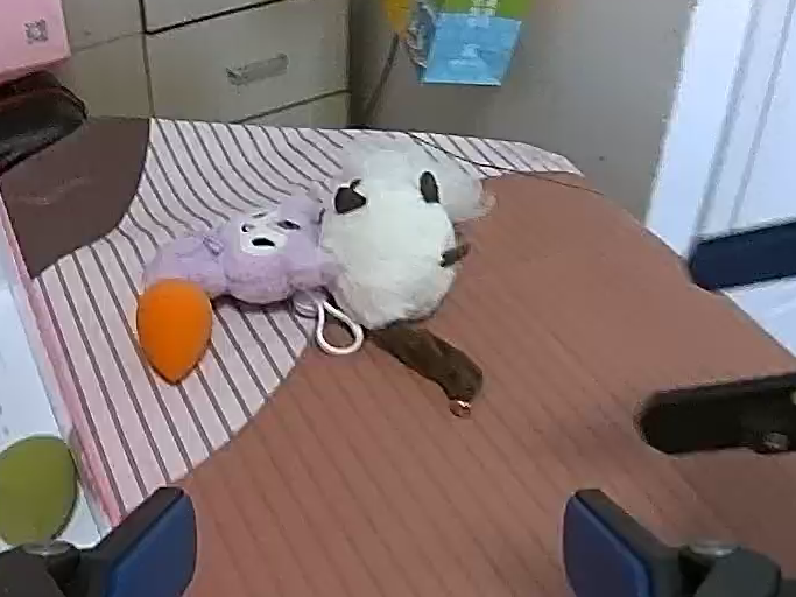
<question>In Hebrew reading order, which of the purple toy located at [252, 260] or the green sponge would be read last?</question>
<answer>The green sponge.</answer>
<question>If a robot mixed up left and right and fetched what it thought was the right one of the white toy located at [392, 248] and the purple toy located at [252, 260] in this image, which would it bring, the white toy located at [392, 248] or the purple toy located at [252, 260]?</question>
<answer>The purple toy.</answer>
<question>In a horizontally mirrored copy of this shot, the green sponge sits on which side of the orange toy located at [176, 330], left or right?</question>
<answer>Right.</answer>
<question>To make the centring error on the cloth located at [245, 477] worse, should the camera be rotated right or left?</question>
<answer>Right.</answer>
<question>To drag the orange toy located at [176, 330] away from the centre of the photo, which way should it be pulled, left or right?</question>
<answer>Left.</answer>
